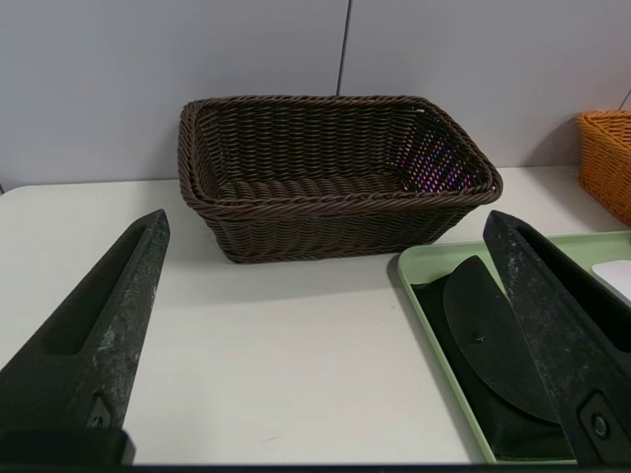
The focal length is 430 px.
**How far is the point at [391, 374] from me, looking through this camera in cm?**
Depth: 35.2 cm.

**Can you tell how far the point at [194, 75] is from the camera in cm?**
I'd say 44.9 cm.

**How far into the scene is the point at [132, 252], counting from the camera in cm?**
Depth: 9.6 cm.

**Which of the two, the point at [199, 240] or the point at [311, 165], is further from the camera?**
The point at [311, 165] is farther.

**Give me the direct distance from the point at [265, 198] to the point at [194, 75]. Give it in cm.**
Somewhere around 15.5 cm.

**From the camera, how far is the point at [265, 198] in cm?**
About 49.1 cm from the camera.

**Has the point at [144, 198] got more than 20 cm of space between it and the camera? Return a boolean.**
true

